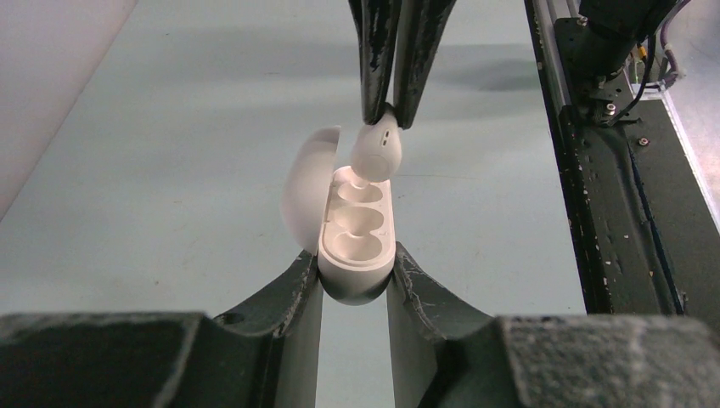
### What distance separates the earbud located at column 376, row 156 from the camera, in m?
around 0.118 m

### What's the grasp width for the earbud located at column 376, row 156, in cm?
around 1.5 cm

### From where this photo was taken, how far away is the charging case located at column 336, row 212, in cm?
around 12.7 cm

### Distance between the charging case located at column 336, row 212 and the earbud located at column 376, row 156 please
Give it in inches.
around 1.0 in

